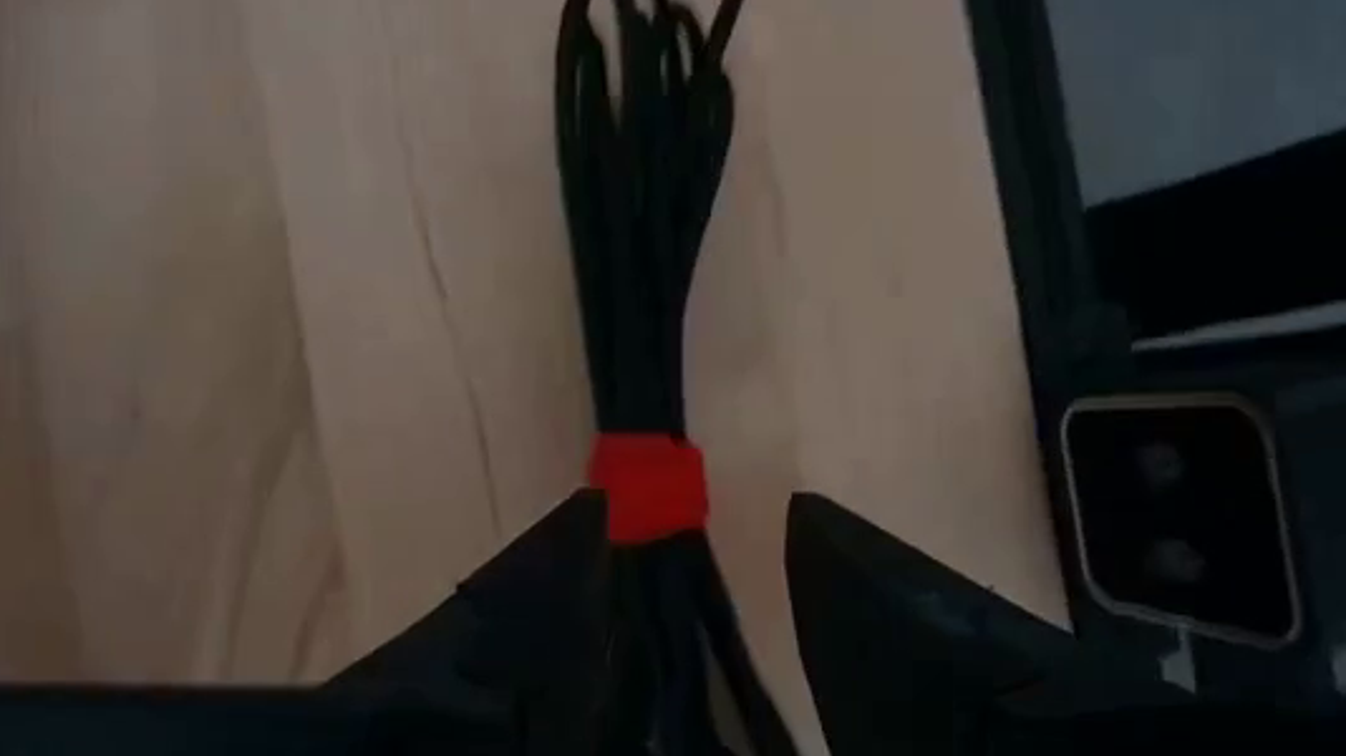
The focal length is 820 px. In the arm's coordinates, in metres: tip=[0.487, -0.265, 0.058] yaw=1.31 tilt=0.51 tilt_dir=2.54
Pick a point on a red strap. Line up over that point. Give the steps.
Red strap: pixel (644, 490)
Where the gripper would land: (659, 530)
Gap right in the image ≈ -0.003 m
Gap up in the image ≈ 0.007 m
Image right, in the arm's axes = (cos(yaw), sin(yaw)) = (cos(1.31), sin(1.31)) = (0.258, 0.966)
Image up, in the arm's axes = (-sin(yaw), cos(yaw)) = (-0.966, 0.258)
Move = gap right · image right + gap up · image up = -0.003 · (0.258, 0.966) + 0.007 · (-0.966, 0.258) = (-0.008, -0.001) m
Goal = tip + move = (0.487, -0.265) + (-0.008, -0.001) = (0.479, -0.266) m
Distance to move = √((-0.008)² + (-0.001)²) = 0.008 m
Lined up before the move (within 0.02 m)? 0.008 < 0.02, so yes
